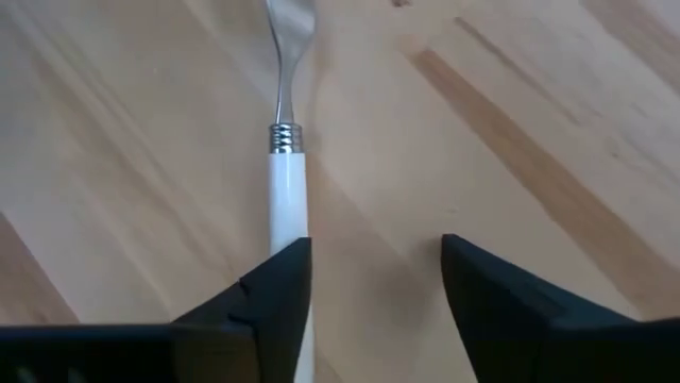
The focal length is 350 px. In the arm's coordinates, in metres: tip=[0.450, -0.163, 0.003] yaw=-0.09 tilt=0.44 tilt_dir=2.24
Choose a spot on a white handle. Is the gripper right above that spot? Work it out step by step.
White handle: at (289, 229)
Where the gripper would land: (382, 248)
Error right in the image ~ -0.025 m
Error up in the image ~ 0.008 m
Image right, in the arm's axes = (cos(yaw), sin(yaw)) = (cos(-0.09), sin(-0.09)) = (0.996, -0.090)
Image up, in the arm's axes = (-sin(yaw), cos(yaw)) = (0.090, 0.996)
Move = error right * image right + error up * image up = -0.025 * (0.996, -0.090) + 0.008 * (0.090, 0.996) = (-0.024, 0.010) m
Goal = tip + move = (0.450, -0.163) + (-0.024, 0.010) = (0.426, -0.153) m
Length of the move = sqrt((-0.024)**2 + 0.010**2) = 0.026 m
Lined up (within 0.02 m)? 0.026 >= 0.02, so no
